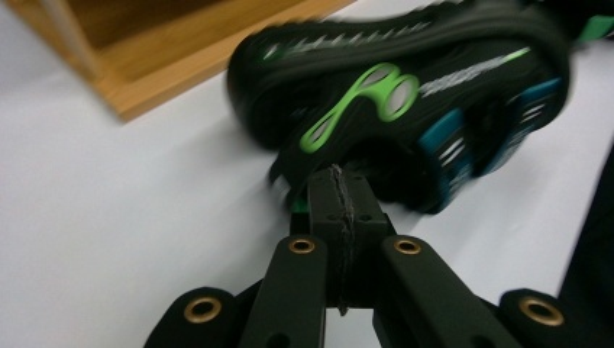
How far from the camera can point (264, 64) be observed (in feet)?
0.482

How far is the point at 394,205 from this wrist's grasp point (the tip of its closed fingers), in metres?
0.090

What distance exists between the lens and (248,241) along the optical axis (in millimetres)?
173

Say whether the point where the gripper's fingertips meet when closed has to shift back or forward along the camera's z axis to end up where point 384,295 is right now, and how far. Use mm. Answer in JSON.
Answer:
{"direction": "back", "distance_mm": 41}

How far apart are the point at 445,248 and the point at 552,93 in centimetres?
9.7

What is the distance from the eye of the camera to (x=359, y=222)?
3.10 inches

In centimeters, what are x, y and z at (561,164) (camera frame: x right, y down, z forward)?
(18.1, -0.7, 22.3)

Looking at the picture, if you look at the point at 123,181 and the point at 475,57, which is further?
the point at 123,181

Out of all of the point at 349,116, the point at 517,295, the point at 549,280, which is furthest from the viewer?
the point at 549,280

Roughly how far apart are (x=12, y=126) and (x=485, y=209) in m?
0.303

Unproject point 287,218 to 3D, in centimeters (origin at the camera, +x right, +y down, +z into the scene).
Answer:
(-1.1, 2.5, 18.3)

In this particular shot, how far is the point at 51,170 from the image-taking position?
18.4cm

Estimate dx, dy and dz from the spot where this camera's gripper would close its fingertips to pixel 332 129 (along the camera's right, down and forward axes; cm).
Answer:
(0.2, -2.8, 2.9)

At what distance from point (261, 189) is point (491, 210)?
14.3 centimetres

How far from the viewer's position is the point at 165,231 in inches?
6.73

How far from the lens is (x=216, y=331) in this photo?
51mm

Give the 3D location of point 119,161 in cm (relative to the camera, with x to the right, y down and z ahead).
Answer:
(-11.5, -0.8, 19.2)

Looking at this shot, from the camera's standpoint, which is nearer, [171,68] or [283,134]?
[283,134]

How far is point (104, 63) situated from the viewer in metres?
0.233

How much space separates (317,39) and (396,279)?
0.121 meters

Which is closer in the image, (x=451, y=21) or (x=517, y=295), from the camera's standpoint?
(x=517, y=295)

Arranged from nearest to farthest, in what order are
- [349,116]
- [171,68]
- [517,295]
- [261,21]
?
[517,295]
[349,116]
[171,68]
[261,21]

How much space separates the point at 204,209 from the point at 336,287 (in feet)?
0.394

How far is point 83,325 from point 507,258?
0.719 feet

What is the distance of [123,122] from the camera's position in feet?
0.684

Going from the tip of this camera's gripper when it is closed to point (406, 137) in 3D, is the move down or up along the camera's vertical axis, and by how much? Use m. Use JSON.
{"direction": "up", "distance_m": 0.025}

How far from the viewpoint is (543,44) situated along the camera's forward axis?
14.5cm
